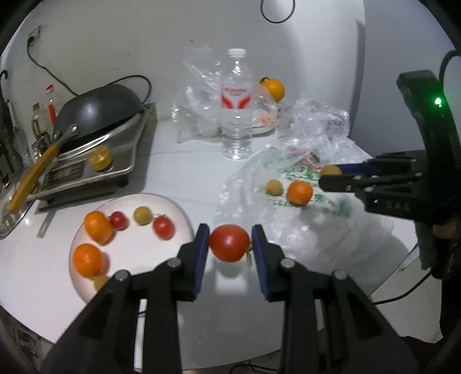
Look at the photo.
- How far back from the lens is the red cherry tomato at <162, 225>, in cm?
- Approximately 19.9 cm.
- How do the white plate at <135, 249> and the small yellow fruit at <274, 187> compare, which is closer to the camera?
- Should be the white plate.
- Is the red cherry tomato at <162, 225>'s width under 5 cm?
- yes
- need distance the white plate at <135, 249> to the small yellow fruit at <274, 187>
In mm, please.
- Around 222 mm, point to point.
